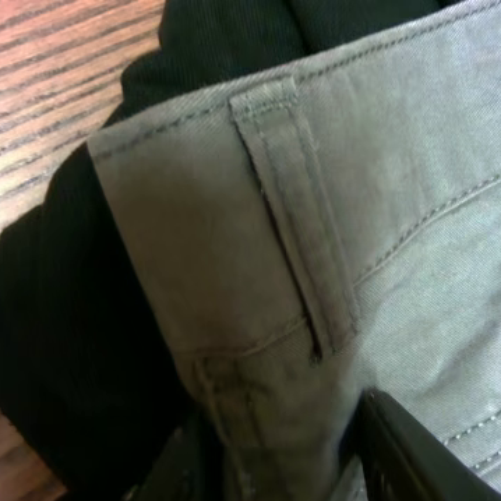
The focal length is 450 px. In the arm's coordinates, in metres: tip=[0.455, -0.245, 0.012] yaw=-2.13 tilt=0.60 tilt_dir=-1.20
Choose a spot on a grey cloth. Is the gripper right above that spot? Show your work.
Grey cloth: at (451, 246)
Spot straight below the gripper: (281, 415)
Gap right in the picture: about 0.040 m
Gap up in the picture: about 0.037 m
Picture right, in the arm's axes = (cos(yaw), sin(yaw)) = (cos(-2.13), sin(-2.13)) = (-0.531, -0.848)
Picture up, in the arm's axes = (-sin(yaw), cos(yaw)) = (0.848, -0.531)
Move = gap right * picture right + gap up * picture up = 0.040 * (-0.531, -0.848) + 0.037 * (0.848, -0.531) = (0.010, -0.054) m
Target = tip + move = (0.455, -0.245) + (0.010, -0.054) = (0.465, -0.299) m
Distance to move = sqrt(0.010^2 + (-0.054)^2) = 0.055 m
Lined up (within 0.02 m)? 0.055 >= 0.02, so no
